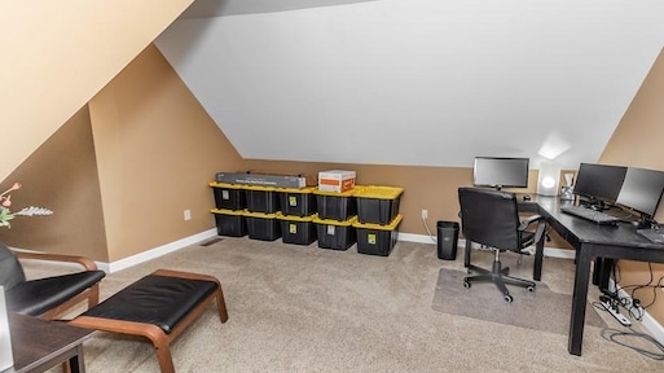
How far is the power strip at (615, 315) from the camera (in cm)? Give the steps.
Edges: (602, 301), (629, 326)
True span ≈ 28.0 cm
Span in the image = sqrt((629 - 602)^2 + (326 - 301)^2) = 37 px
Focal length ≈ 340 px
Depth = focal length * true span / span in the image = 340 * 28.0 / 37 = 257.3 cm
